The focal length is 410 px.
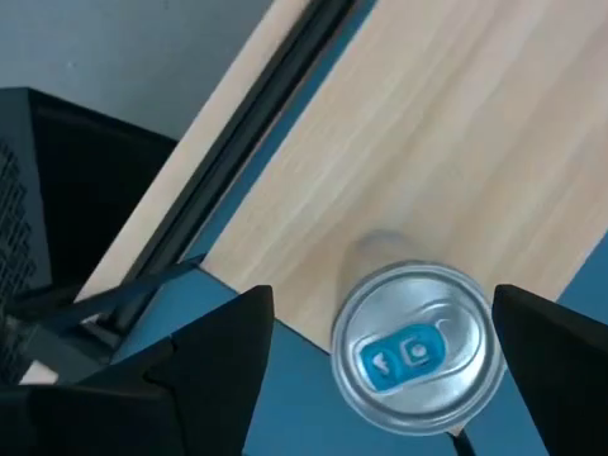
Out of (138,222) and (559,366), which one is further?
(138,222)

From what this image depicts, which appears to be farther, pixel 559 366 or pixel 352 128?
pixel 352 128

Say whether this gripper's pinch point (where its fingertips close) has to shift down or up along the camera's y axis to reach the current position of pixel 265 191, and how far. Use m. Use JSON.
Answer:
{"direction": "up", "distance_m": 0.041}

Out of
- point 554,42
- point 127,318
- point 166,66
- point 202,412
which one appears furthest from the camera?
point 166,66

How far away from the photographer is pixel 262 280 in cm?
24.3

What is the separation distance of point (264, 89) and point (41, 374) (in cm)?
22.7

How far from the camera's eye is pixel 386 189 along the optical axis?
236 millimetres

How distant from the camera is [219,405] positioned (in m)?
0.074

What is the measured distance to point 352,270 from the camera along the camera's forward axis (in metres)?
0.240

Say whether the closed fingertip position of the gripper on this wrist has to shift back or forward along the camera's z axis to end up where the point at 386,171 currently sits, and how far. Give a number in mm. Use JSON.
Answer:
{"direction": "forward", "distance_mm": 128}

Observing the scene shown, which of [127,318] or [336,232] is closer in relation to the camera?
[336,232]

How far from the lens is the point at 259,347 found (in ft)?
0.306

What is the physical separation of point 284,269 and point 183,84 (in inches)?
39.28

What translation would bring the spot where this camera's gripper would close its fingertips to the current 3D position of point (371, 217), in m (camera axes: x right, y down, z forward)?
(0.018, -0.026, 0.130)

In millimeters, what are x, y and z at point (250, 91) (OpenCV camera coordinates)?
(-32, -84, 258)

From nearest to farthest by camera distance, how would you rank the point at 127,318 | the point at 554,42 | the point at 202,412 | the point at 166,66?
the point at 202,412 → the point at 554,42 → the point at 127,318 → the point at 166,66

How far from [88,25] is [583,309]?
1.269m

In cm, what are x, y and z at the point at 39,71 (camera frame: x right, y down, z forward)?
(-68.3, -40.7, 113.8)

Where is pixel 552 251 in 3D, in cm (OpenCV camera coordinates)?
(15.0, 1.4, 23.3)

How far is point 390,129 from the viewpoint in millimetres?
234

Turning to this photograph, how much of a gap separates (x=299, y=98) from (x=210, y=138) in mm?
60

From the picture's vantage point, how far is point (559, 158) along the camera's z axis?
0.229 metres

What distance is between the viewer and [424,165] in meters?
0.234

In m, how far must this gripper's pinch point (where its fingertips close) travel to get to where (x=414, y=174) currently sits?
0.144

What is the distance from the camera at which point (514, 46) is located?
226 millimetres

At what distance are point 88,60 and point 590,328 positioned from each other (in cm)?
129.6

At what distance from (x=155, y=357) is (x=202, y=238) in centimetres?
19.5
